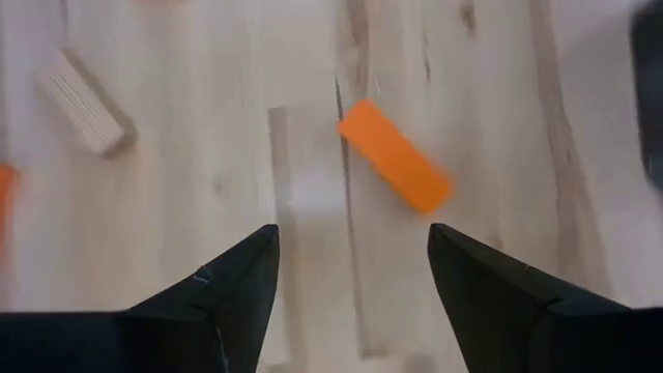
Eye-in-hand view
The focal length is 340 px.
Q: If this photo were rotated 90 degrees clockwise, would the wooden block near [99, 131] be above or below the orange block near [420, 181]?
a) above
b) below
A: a)
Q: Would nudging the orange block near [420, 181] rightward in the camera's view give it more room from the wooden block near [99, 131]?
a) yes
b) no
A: a)
